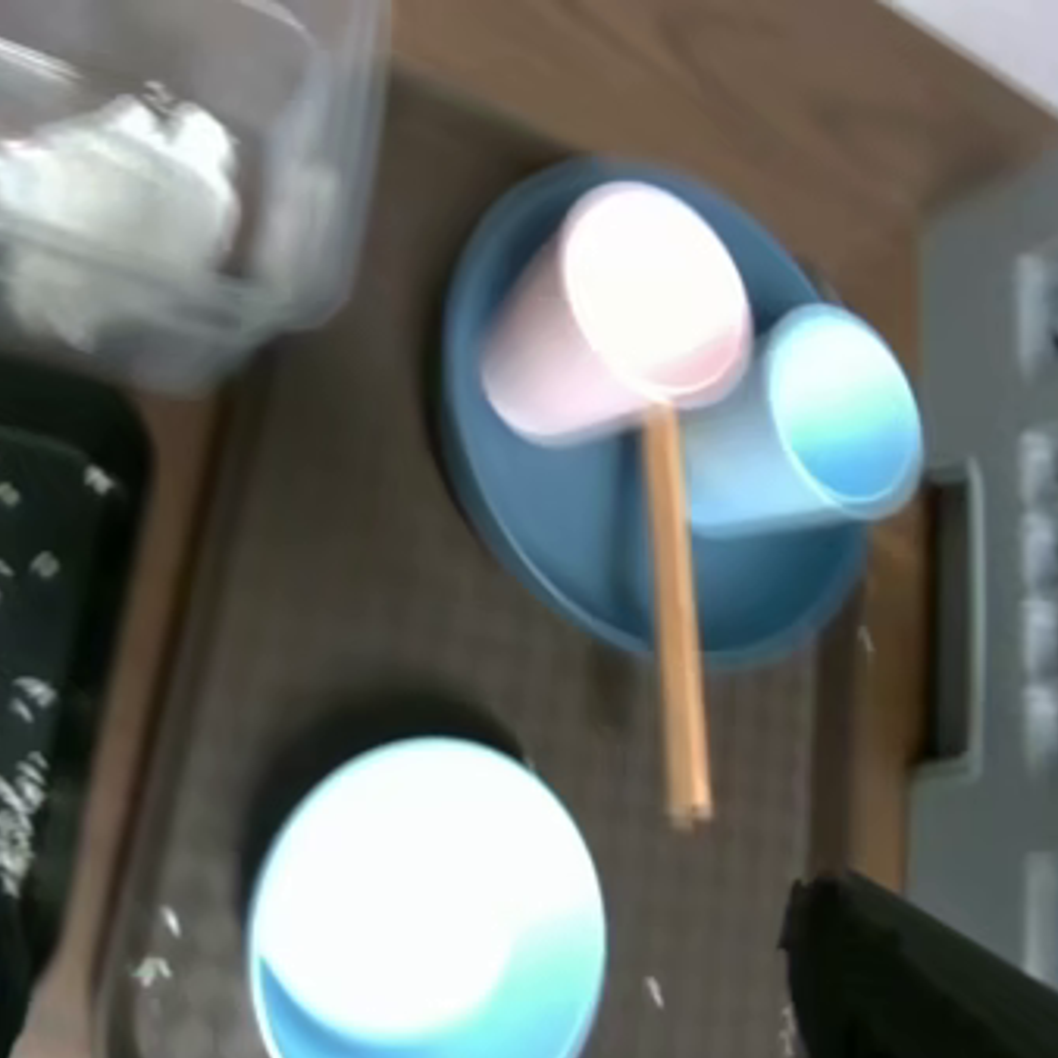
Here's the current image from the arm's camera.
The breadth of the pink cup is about 9.3cm.
